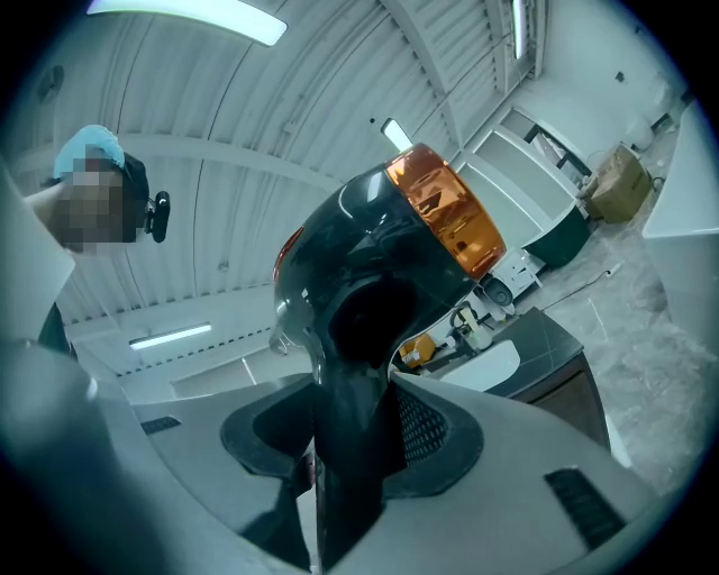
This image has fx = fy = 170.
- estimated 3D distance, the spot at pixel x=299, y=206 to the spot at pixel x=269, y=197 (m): 0.43
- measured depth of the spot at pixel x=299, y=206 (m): 1.98
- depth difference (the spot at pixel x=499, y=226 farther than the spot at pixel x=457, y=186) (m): 2.60
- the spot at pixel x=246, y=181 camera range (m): 1.33
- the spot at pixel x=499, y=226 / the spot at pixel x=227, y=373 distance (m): 6.79
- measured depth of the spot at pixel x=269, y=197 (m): 1.62
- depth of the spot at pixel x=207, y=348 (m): 3.03
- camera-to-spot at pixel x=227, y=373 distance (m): 3.28
